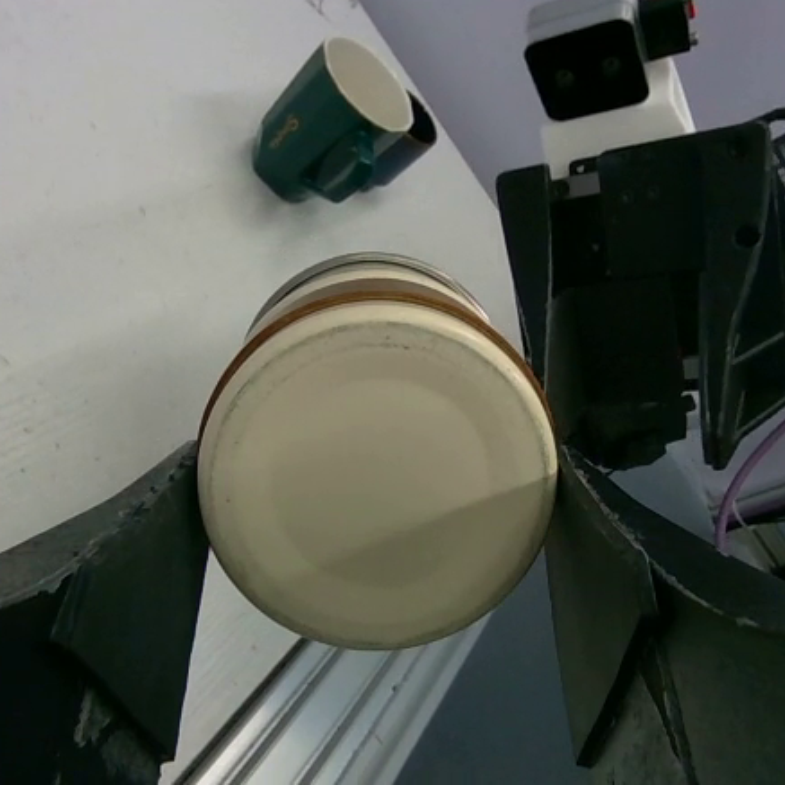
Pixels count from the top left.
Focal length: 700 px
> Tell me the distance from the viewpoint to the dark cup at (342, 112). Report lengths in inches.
19in
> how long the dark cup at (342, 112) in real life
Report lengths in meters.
0.13m
